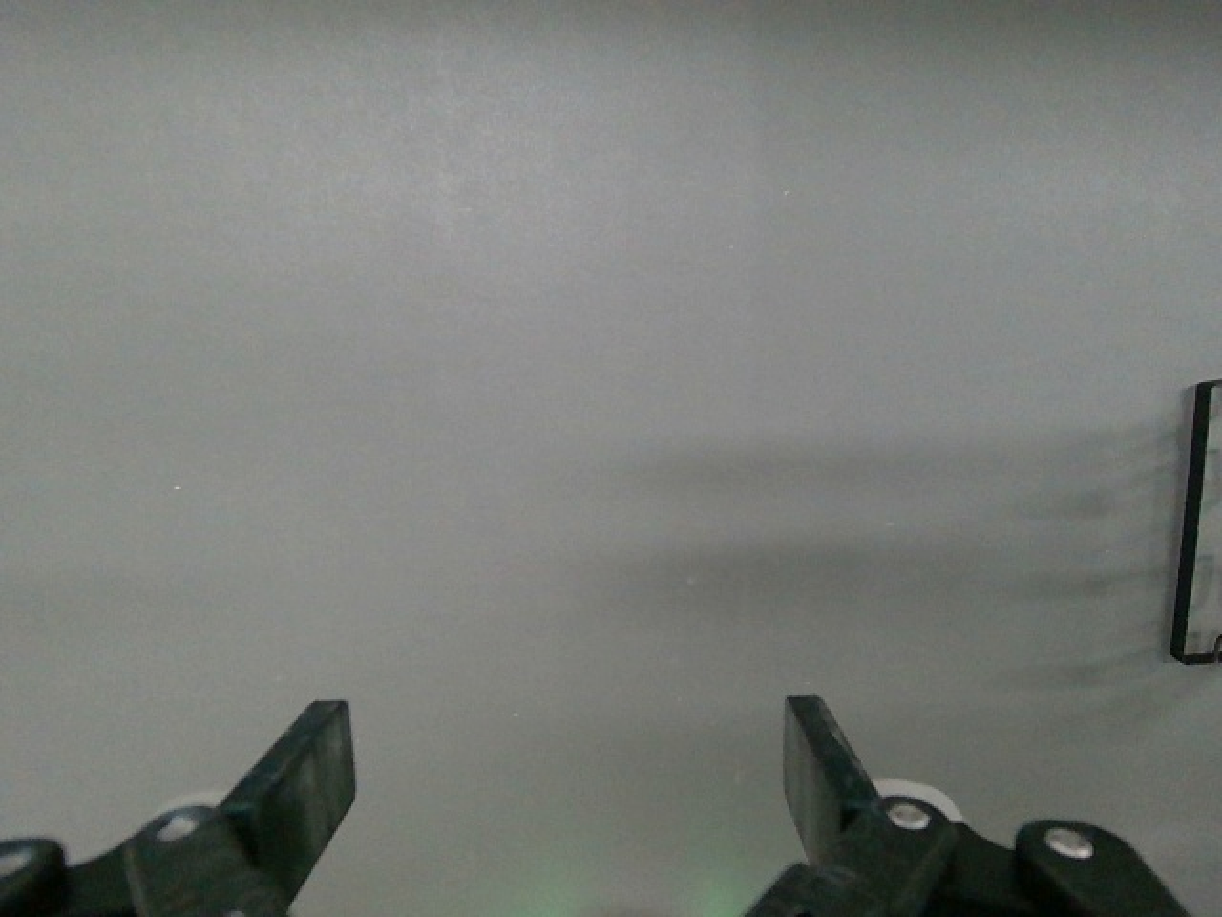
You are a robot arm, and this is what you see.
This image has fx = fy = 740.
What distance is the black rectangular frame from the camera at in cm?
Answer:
around 57.2 cm
